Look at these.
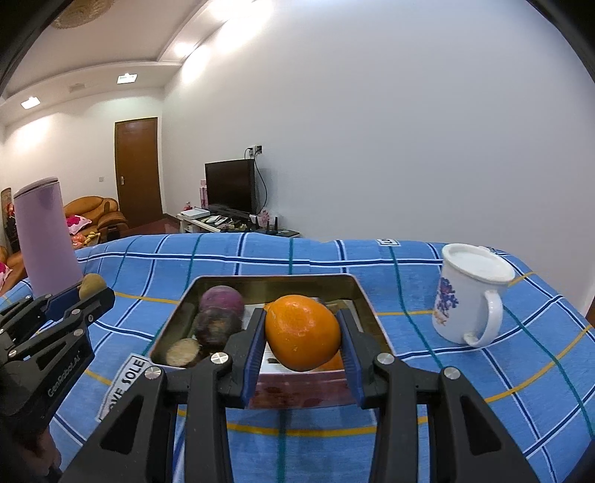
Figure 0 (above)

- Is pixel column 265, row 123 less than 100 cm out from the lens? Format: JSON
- {"result": false}
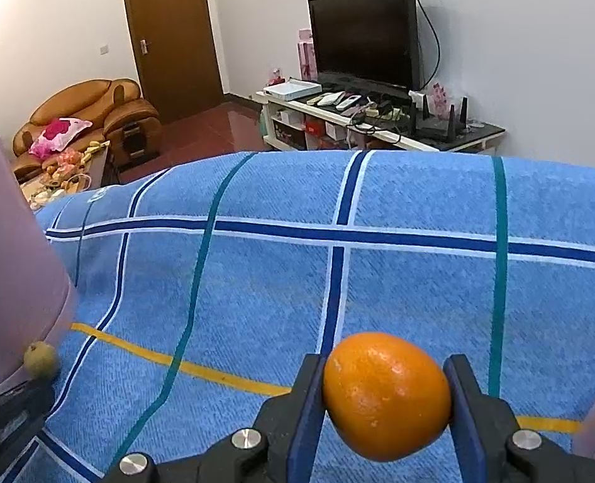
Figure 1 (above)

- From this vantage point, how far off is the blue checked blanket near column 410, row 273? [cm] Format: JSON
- {"result_cm": 17}
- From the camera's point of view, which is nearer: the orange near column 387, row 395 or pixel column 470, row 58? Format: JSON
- {"result": "orange near column 387, row 395"}
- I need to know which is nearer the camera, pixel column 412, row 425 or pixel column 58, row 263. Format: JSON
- {"result": "pixel column 412, row 425"}
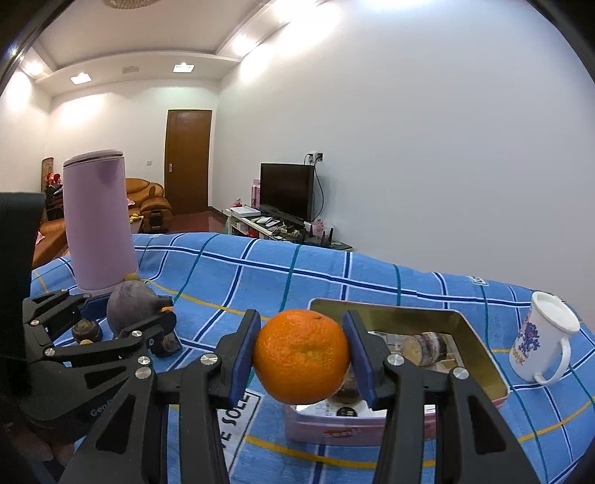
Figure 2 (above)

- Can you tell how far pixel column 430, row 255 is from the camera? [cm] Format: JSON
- {"result_cm": 116}
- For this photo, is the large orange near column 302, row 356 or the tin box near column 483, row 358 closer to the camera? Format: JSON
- {"result": "large orange"}
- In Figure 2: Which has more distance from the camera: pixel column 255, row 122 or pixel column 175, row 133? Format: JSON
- {"result": "pixel column 175, row 133"}
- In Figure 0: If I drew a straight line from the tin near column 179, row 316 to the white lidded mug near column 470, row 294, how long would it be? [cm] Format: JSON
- {"result_cm": 31}
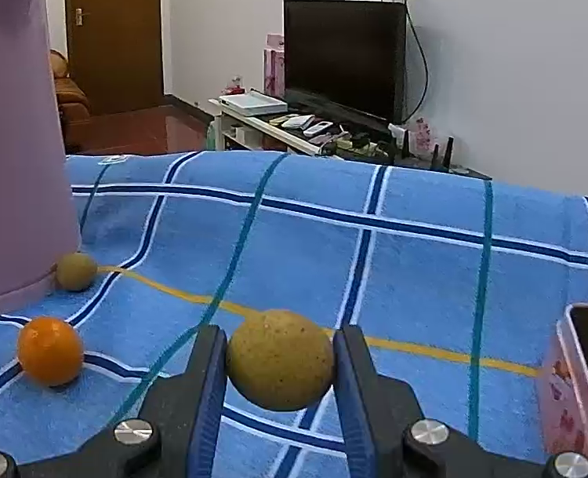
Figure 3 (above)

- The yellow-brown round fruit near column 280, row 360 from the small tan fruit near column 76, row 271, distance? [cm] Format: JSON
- {"result_cm": 23}
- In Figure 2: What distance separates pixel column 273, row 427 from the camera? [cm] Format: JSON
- {"result_cm": 15}
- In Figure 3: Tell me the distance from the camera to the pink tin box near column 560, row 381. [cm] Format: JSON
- {"result_cm": 20}
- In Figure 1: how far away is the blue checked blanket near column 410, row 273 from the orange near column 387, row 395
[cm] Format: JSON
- {"result_cm": 9}
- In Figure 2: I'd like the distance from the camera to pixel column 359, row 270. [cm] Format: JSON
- {"result_cm": 32}
